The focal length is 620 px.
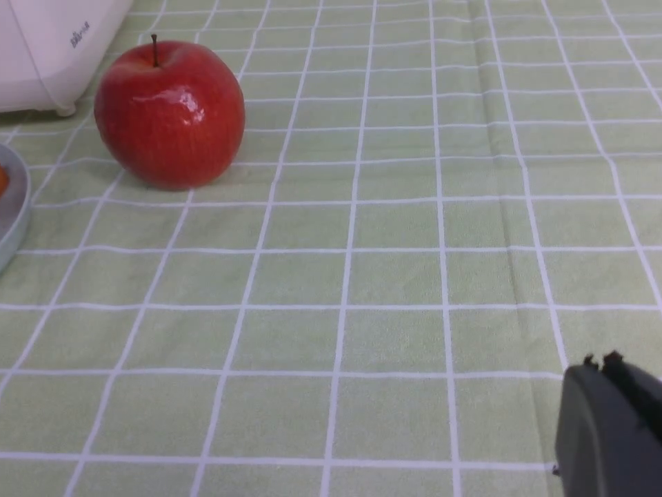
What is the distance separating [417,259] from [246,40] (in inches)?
11.75

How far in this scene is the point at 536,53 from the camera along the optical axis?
0.459 m

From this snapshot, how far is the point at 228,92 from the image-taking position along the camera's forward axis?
1.140ft

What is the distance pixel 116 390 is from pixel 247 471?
0.073 metres

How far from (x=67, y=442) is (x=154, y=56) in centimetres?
20.2

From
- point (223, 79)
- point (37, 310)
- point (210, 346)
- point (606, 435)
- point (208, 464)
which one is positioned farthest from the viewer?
point (223, 79)

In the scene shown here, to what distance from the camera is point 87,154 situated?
410 mm

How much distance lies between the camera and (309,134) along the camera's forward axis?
1.342 ft

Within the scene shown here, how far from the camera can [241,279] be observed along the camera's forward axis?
1.030ft

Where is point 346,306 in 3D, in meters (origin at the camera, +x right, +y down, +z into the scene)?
(0.007, 0.027, 0.293)

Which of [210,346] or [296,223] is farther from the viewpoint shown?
[296,223]

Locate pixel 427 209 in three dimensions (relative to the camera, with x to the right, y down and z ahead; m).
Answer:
(0.053, -0.021, 0.340)

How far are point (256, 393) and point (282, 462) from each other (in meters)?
0.034

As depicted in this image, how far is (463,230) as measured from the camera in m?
0.323

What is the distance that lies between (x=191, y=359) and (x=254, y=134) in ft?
0.607

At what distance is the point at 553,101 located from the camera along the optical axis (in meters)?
0.409

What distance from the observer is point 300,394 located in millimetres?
259

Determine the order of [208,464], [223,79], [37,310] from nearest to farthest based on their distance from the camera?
[208,464] → [37,310] → [223,79]

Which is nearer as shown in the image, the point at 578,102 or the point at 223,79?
the point at 223,79

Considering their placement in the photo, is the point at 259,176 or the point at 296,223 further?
the point at 259,176

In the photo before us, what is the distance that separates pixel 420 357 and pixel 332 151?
0.559ft

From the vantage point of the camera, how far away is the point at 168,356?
0.282 m

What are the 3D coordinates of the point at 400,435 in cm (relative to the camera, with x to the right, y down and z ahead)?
(2.7, 7.2, 23.9)
